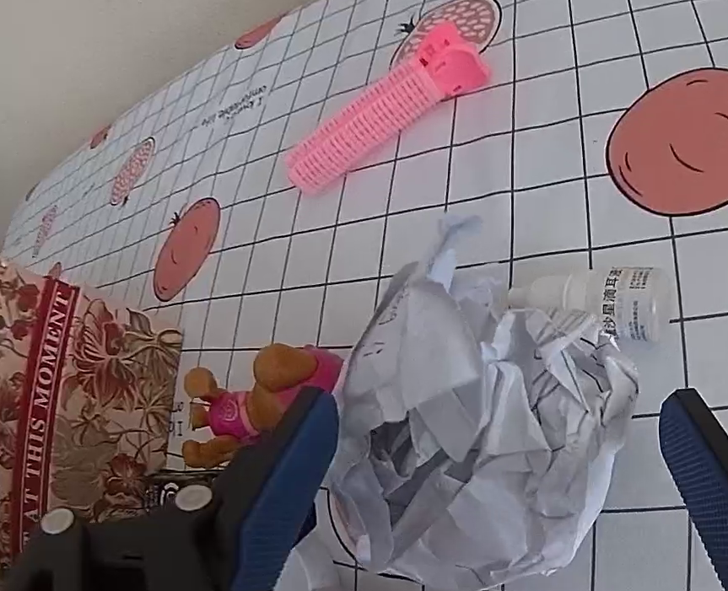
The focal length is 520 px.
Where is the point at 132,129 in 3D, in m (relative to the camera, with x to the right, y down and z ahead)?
(-0.250, -0.162, 0.484)

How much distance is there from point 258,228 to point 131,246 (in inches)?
6.36

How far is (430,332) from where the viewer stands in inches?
3.97

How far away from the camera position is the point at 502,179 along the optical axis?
195 millimetres

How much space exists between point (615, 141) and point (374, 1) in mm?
210

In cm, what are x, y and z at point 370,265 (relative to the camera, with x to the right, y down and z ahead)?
(0.3, -1.2, 22.0)

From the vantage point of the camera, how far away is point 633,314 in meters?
0.128

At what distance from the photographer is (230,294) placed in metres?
0.274

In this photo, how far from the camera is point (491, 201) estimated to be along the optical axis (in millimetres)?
195

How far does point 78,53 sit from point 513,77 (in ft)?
1.887

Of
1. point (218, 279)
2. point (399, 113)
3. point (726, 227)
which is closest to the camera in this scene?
point (726, 227)

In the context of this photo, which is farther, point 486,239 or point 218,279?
point 218,279

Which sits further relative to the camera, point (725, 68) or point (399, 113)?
point (399, 113)

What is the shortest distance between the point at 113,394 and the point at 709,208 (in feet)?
0.913

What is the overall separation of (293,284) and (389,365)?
0.146 meters

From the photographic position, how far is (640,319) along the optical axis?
126 mm

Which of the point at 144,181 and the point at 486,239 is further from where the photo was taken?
the point at 144,181

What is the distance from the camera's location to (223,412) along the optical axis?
187 mm

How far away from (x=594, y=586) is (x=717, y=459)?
8.1 cm

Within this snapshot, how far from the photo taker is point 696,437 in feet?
0.261

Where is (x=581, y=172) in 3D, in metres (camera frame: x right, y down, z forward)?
(0.079, -0.045, 0.175)

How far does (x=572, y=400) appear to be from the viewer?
0.103m

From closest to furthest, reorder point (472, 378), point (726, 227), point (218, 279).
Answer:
point (472, 378), point (726, 227), point (218, 279)
